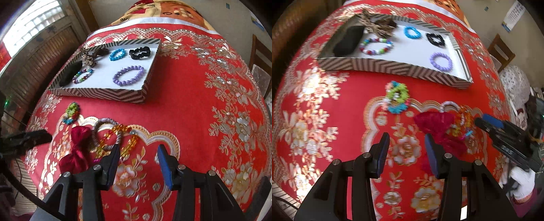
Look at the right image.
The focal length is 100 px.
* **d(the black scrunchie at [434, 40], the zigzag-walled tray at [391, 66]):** 8.6 inches
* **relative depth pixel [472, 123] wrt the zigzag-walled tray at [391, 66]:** 1.7 inches
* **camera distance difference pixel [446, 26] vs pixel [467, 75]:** 4.6 inches
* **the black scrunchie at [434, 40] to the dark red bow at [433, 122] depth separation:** 4.1 inches
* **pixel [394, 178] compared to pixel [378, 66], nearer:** Pixel [394, 178]
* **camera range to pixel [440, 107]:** 7.7 inches
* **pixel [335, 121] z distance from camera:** 5.6 inches
